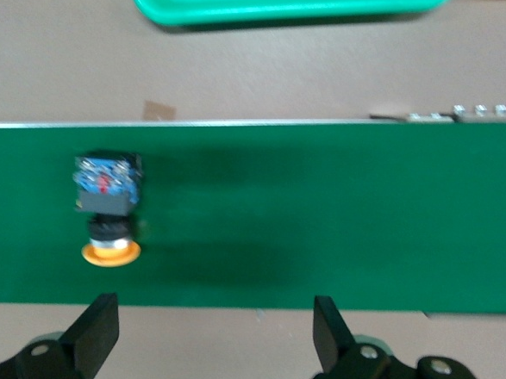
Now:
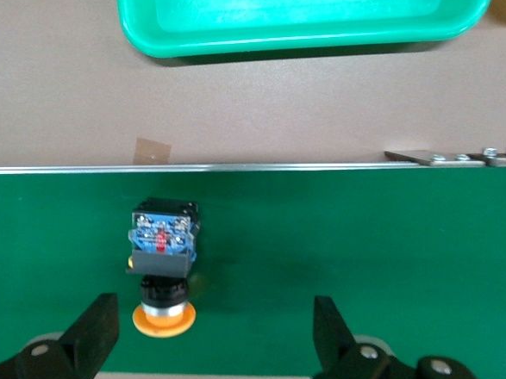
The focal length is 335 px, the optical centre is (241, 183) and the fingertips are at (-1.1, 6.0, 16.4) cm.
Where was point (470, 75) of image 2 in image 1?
[448, 44]
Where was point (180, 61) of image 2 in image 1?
[185, 30]
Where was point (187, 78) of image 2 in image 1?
[191, 46]
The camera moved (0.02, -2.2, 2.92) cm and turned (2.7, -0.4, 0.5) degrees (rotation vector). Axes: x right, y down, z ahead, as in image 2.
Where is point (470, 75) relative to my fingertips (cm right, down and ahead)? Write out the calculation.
Same point in image 1: (448, 44)
Lens distortion: small
Corrected for the turn = (448, 44) rotated by (-2.7, 0.4, -0.5) degrees = (446, 60)
Parallax in x = 446 - 470 = -24 px
Pixels from centre = 446 - 241 = 205 px
Depth = (focal length * move right - pixels from centre * move ahead) / parallax = (335 * 0.02 - 205 * 2.92) / (-24) = (6.7 - 598.6) / (-24) = -591.9 / (-24) = 24.7 cm
Right of the camera ≈ 17.1 cm
Down from the camera ≈ -8.1 cm
Offset = (right, down, depth) - fingertips = (17.1, -8.1, 24.7) - (-1.1, 6.0, 16.4) = (18.2, -14.1, 8.3) cm
Would the fingertips close on that exact spot? no
